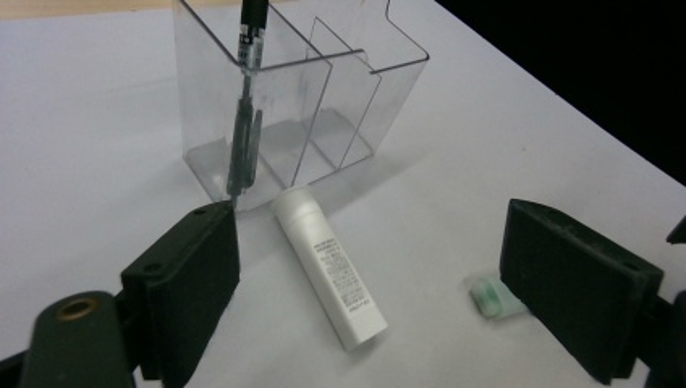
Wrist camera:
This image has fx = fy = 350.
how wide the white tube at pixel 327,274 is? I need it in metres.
0.023 m
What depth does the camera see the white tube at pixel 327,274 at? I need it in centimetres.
17.6 cm
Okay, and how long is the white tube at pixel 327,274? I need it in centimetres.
8.7 cm
